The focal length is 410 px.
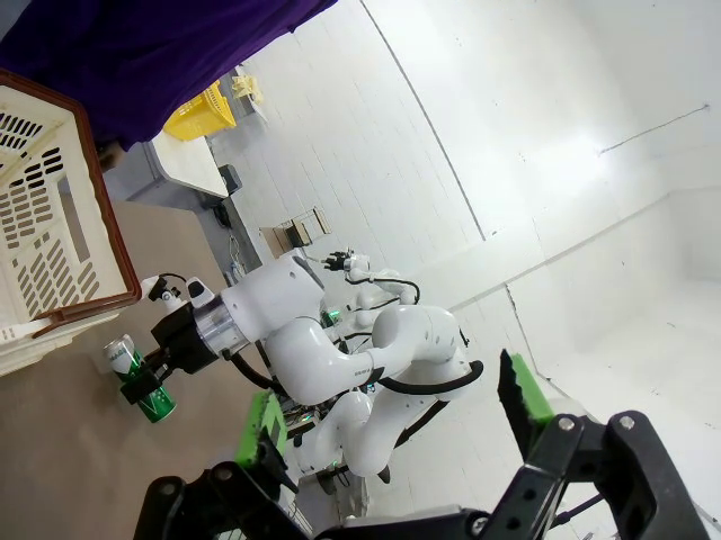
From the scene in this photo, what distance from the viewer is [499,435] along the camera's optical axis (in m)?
4.120

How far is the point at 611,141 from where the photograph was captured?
4160 mm

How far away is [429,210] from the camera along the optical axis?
443.4 centimetres

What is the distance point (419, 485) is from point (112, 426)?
4.169m

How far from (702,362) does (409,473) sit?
3365mm

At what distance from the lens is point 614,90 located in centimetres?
405.0

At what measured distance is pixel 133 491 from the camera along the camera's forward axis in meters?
0.456

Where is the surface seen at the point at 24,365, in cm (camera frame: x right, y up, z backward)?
(-40.2, -10.6, -36.1)

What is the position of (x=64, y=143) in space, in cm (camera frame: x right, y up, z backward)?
(-34.2, 15.4, -36.7)

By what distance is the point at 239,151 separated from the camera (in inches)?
175.89

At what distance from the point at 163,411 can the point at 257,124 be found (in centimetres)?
443.5

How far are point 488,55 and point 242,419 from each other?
470.9 cm

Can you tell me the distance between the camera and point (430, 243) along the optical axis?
4.469 meters

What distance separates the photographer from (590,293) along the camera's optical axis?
4.427 meters

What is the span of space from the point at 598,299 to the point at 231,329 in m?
4.975

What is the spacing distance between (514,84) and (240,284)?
4.682m

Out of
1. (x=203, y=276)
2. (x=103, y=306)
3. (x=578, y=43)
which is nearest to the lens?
(x=103, y=306)

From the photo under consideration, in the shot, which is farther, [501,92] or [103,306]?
[501,92]

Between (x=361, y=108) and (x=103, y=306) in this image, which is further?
(x=361, y=108)

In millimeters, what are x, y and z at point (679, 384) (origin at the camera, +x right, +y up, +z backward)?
(2892, -979, -2809)

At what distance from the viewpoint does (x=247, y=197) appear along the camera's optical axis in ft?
14.897

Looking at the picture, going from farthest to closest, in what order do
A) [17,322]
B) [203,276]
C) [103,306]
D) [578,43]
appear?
[578,43]
[203,276]
[17,322]
[103,306]
